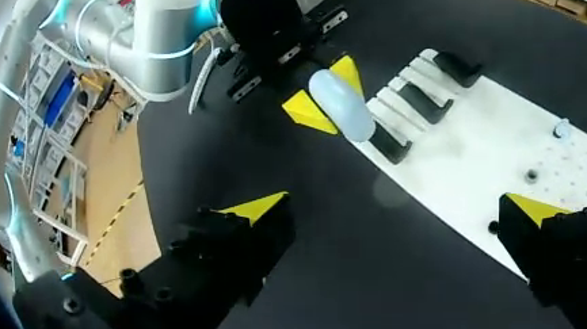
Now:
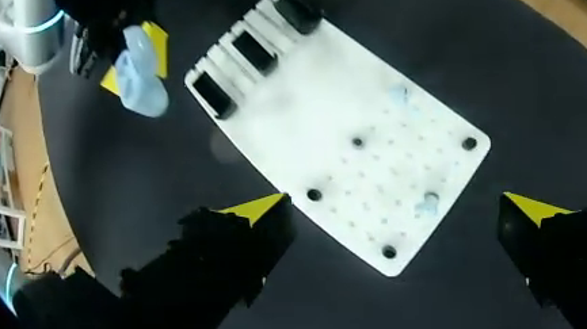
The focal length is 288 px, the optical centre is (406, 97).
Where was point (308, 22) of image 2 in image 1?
[468, 76]
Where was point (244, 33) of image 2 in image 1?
[408, 85]
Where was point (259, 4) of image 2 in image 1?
[413, 63]
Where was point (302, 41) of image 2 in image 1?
[464, 93]
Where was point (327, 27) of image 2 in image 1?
[484, 80]
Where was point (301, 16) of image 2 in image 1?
[460, 71]
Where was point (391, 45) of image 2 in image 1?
[541, 93]
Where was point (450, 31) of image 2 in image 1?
[585, 77]
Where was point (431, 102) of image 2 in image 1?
[584, 137]
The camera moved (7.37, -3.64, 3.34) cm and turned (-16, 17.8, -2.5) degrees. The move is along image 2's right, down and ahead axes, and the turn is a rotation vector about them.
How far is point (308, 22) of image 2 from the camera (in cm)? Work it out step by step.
Same point in image 1: (468, 76)
Lens distortion: too large to triangulate
Depth by eye ~ 25.8 cm
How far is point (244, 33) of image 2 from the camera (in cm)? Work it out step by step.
Same point in image 1: (408, 85)
Lens distortion: too large to triangulate
Depth by eye ~ 25.1 cm
